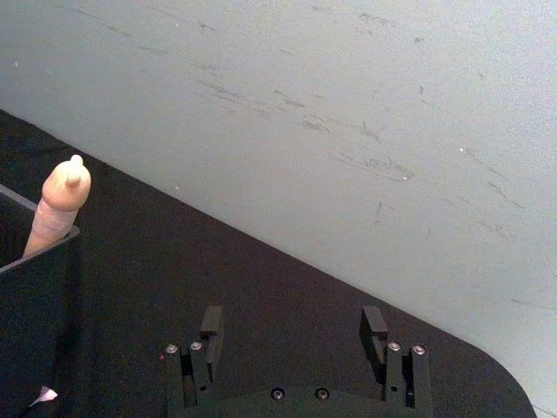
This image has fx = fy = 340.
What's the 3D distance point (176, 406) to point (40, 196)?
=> 0.352 metres
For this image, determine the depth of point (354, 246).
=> 0.428 metres
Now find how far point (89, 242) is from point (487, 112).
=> 0.416 metres
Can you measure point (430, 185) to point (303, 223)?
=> 0.155 metres
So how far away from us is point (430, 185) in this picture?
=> 0.376 metres
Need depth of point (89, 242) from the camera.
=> 0.340 metres
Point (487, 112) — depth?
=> 0.335 metres
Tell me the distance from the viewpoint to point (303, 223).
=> 0.437 metres
